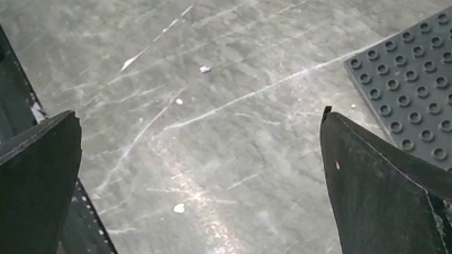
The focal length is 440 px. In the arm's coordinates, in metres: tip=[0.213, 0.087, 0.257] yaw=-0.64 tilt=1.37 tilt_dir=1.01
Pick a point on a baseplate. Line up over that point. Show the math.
Baseplate: pixel (405, 75)
Where the gripper would land: (323, 225)
Error right in the image ~ 0.082 m
Error up in the image ~ 0.110 m
Image right, in the arm's axes = (cos(yaw), sin(yaw)) = (cos(-0.64), sin(-0.64)) = (0.802, -0.597)
Image up, in the arm's axes = (-sin(yaw), cos(yaw)) = (0.597, 0.802)
Move = error right * image right + error up * image up = 0.082 * (0.802, -0.597) + 0.110 * (0.597, 0.802) = (0.131, 0.039) m
Goal = tip + move = (0.213, 0.087) + (0.131, 0.039) = (0.344, 0.126) m
Length of the move = sqrt(0.131**2 + 0.039**2) = 0.137 m
Already lined up (within 0.02 m)? 0.137 >= 0.02, so no
